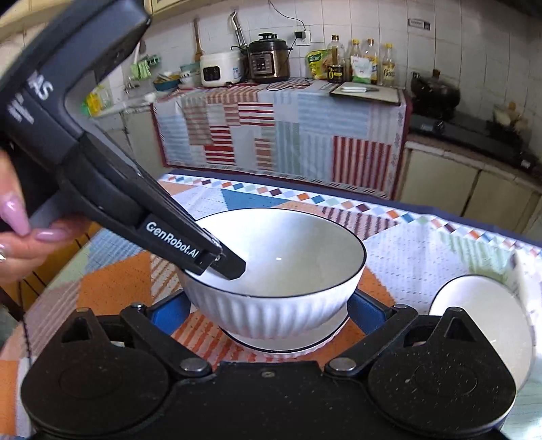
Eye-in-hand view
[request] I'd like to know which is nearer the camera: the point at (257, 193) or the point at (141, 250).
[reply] The point at (141, 250) is the nearer one.
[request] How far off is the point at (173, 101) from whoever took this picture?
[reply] Depth: 118.0 cm.
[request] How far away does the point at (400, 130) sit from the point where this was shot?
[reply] Its depth is about 82.7 cm.
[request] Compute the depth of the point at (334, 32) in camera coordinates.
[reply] 96.5 cm from the camera.
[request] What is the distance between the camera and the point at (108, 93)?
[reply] Around 167.3 cm.
